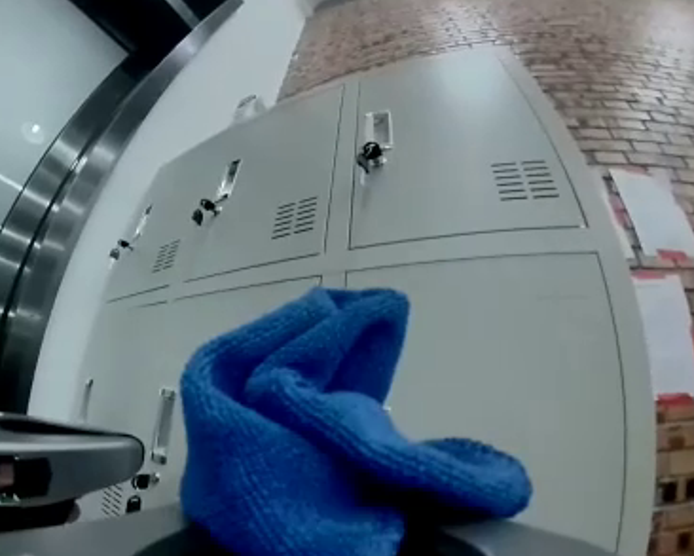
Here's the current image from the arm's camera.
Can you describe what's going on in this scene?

A crumpled blue knitted cloth sits close to the camera, in front of a bank of pale grey metal lockers with keys hanging from some of the locks. Behind the lockers is a brick-patterned wall with white papers taped up on the right, and a white wall and dark, shiny metal framing are on the left.

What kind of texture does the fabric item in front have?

A ribbed, knitted texture

please estimate depth for the spot at (127, 148)
Give it in inches. Round it.

31 in

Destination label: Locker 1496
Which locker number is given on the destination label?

The destination label gives locker number 1496.

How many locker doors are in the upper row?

Three

